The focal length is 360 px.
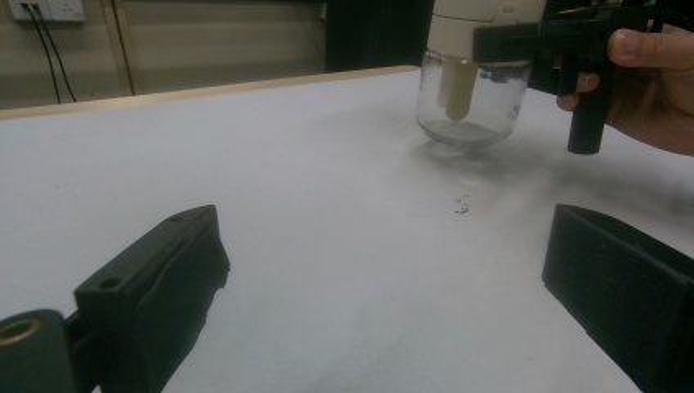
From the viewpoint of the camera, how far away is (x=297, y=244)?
211 mm

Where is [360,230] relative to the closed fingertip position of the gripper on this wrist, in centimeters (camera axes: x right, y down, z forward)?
(-0.1, 1.4, 11.5)

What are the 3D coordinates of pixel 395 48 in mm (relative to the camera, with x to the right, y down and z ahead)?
(177, -547, 1304)

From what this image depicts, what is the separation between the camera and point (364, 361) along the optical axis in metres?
0.153

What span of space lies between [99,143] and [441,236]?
278mm

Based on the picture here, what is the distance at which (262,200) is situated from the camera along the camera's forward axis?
9.66 inches

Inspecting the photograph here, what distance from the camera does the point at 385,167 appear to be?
304 mm

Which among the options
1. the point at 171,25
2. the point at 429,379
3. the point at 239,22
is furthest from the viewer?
the point at 239,22

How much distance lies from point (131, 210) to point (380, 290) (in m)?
0.162

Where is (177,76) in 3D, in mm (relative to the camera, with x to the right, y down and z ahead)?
(-682, -485, 1420)

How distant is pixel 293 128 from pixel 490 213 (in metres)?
0.199

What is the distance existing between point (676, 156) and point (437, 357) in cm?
42.6

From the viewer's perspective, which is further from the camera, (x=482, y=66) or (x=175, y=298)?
(x=482, y=66)

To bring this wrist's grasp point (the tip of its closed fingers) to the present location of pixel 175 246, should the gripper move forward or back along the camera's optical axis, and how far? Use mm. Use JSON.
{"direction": "back", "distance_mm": 41}

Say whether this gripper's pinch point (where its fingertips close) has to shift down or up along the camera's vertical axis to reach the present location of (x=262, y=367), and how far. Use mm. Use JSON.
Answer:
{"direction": "down", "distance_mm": 63}

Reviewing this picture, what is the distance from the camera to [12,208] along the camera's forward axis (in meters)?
0.211

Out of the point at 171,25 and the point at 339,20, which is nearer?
the point at 171,25

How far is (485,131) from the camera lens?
28.7 cm

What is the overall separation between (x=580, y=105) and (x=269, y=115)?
11.16 inches

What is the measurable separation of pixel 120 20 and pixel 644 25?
1.453 metres

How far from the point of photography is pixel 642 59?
0.719 feet

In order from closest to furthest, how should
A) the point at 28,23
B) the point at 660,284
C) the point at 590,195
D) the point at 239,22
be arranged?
the point at 660,284 → the point at 590,195 → the point at 28,23 → the point at 239,22

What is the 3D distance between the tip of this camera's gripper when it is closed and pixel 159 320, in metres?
0.067

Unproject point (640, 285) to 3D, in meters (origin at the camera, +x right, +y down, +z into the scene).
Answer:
(0.053, 0.016, 0.064)

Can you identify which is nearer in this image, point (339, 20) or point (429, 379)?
point (429, 379)

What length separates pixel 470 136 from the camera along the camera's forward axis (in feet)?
0.949

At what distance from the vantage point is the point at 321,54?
1.872 metres
